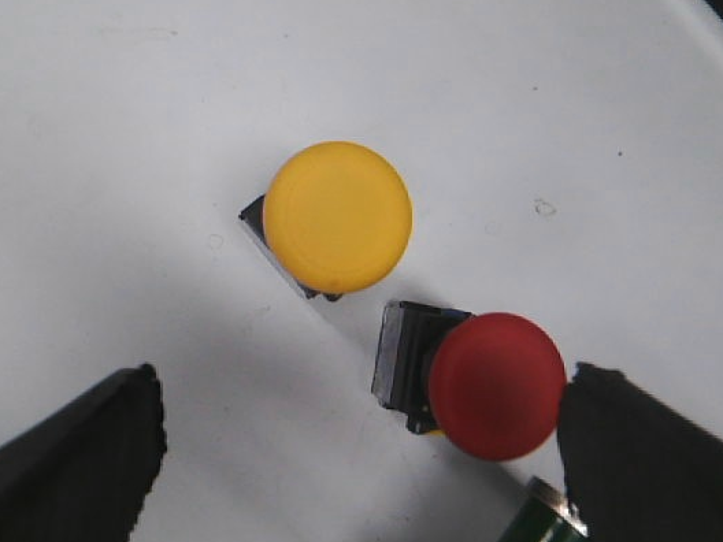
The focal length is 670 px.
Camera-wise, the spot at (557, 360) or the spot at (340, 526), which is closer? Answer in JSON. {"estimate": "spot at (557, 360)"}
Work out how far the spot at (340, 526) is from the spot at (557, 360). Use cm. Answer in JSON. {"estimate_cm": 10.7}
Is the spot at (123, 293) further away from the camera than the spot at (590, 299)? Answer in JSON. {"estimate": false}
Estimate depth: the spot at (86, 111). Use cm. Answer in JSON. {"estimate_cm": 22.6}
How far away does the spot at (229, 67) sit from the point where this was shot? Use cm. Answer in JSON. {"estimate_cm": 23.7}
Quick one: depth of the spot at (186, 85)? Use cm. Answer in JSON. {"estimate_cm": 23.3}
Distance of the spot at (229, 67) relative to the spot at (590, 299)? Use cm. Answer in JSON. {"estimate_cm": 16.3}
